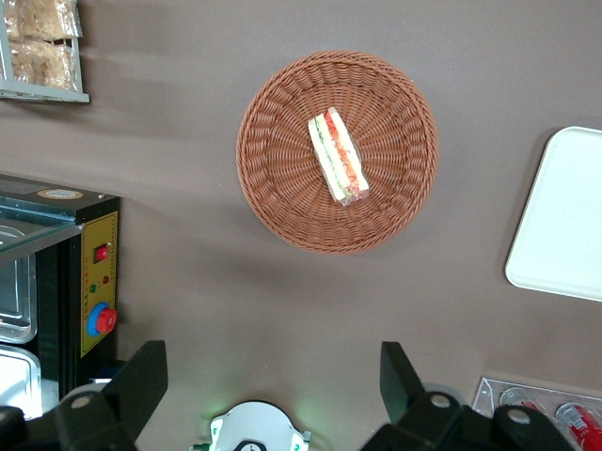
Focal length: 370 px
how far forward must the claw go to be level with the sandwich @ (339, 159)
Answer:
Estimated 13.6 in.
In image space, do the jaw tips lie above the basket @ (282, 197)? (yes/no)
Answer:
No.
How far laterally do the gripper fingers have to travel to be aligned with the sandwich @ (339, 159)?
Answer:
It comes to 2.4 in right.
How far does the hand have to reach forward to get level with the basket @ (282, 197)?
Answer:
The basket @ (282, 197): 17.5 in.
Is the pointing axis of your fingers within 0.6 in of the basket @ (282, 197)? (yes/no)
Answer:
No
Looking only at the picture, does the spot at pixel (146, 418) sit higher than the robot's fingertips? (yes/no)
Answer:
No.
